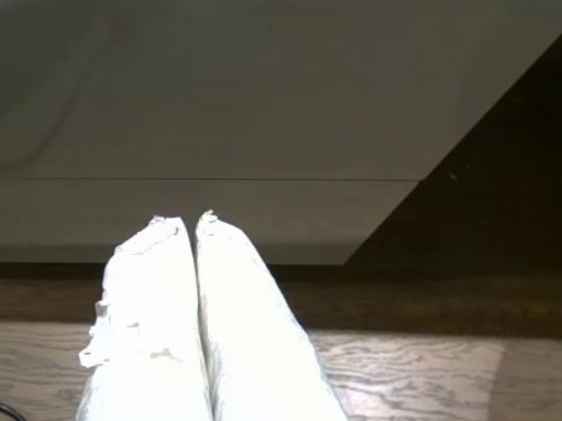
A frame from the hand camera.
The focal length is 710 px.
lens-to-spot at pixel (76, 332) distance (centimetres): 85.4
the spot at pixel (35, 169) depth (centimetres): 54.7
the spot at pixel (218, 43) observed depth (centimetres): 40.0
